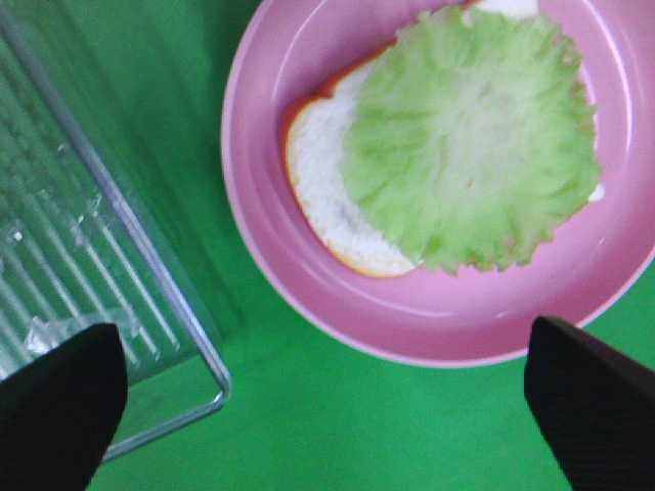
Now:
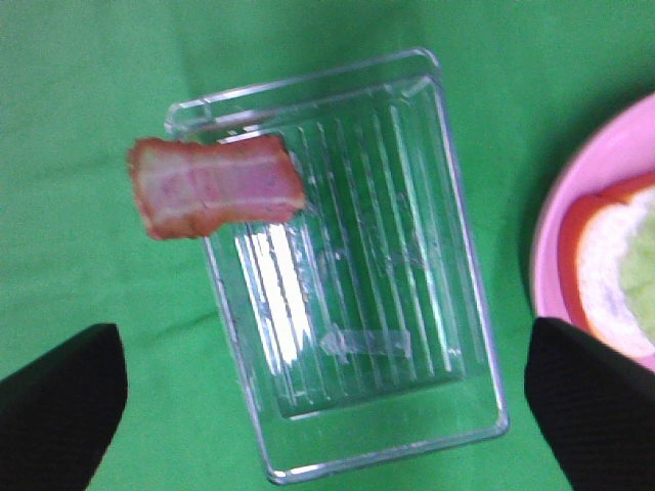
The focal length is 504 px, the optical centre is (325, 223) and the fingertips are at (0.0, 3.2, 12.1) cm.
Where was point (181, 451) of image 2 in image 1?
out of view
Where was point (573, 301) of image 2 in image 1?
[304, 227]
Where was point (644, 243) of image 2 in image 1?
[364, 140]
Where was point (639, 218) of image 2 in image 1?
[348, 111]
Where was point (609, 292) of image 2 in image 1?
[340, 206]
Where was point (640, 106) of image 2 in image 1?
out of view
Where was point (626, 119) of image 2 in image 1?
out of view
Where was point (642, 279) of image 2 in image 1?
[375, 183]
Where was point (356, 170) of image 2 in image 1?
out of view
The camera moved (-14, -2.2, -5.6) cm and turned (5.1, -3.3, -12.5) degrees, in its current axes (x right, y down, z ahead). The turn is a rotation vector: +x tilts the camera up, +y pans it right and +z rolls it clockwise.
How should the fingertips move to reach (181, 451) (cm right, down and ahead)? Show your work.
Same point in image 1: out of view, so can't triangulate
Estimated depth: about 31.9 cm
Right of the camera: about -9.0 cm
Down from the camera: about 14.3 cm
Offset = (right, down, depth) - fingertips = (-9.0, 14.3, 31.9) - (0.0, 3.2, 12.1) = (-9.0, 11.1, 19.8) cm
Between the fingers? no
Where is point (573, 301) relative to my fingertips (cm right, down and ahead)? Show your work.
Same point in image 1: (304, 227)
Lens distortion: small
Corrected for the turn = (304, 227) rotated by (-5.1, 3.3, 12.5) degrees = (328, 270)
Disparity in x = 328 - 573 = -245 px
Pixels from centre = 328 - 325 = 3 px
Depth = (focal length * move right - pixels from centre * move ahead) / disparity = (504 * (-14) - 3 * (-5.6)) / (-245) = (-7056 - (-16.8)) / (-245) = -7039.2 / (-245) = 28.7 cm
Right of the camera = (x - centre x) * depth / focal length = (573 - 325) * 28.7 / 504 = 14.1 cm
Down from the camera = (y - centre y) * depth / focal length = (301 - 223) * 28.7 / 504 = 4.4 cm
Offset = (right, down, depth) - fingertips = (14.1, 4.4, 28.7) - (0.0, 3.2, 12.1) = (14.1, 1.2, 16.6) cm
Between the fingers? no
